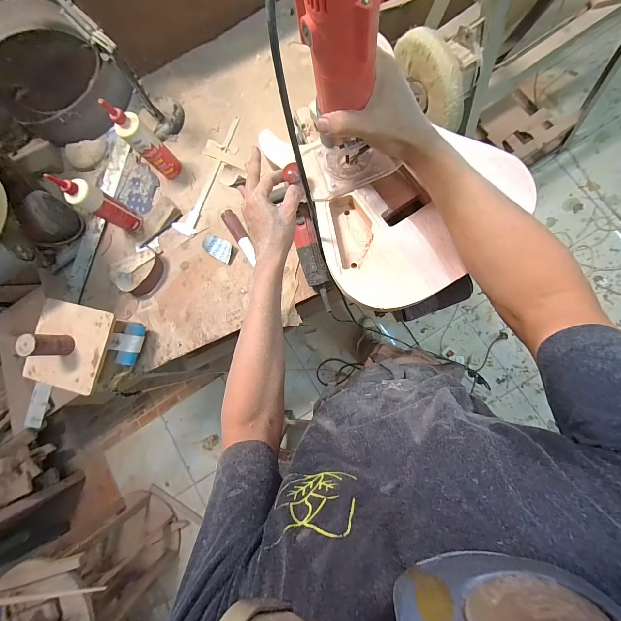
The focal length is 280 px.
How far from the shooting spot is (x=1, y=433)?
4.161 ft

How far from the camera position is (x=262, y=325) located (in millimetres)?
382

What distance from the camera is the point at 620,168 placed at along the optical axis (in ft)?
4.268

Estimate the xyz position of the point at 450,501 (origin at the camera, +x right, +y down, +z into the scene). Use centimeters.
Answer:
(9.7, 13.3, 19.4)

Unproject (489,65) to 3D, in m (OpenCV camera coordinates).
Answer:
(0.459, -0.628, 0.714)

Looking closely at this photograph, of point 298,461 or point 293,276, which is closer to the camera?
point 298,461

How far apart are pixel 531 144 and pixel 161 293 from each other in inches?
62.43

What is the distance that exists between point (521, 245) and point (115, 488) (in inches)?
77.97

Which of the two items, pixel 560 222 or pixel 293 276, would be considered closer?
pixel 293 276

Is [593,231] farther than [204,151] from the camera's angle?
Yes

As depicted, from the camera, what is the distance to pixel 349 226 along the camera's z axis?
0.453 m

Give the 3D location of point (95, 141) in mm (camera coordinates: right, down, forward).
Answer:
(-688, -540, 892)

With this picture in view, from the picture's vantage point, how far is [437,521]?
7.24 inches

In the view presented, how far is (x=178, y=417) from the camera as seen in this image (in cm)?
149.5

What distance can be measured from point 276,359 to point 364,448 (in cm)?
15.8

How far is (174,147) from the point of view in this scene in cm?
86.2

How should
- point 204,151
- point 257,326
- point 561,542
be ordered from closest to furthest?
point 561,542 → point 257,326 → point 204,151

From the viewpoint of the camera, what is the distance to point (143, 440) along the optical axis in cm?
149.7

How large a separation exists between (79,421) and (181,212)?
1.440 m

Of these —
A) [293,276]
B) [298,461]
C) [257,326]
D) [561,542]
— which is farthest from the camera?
[293,276]

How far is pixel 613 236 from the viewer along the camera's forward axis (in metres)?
1.297

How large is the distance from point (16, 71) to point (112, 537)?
1925 mm

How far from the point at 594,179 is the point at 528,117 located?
456 millimetres
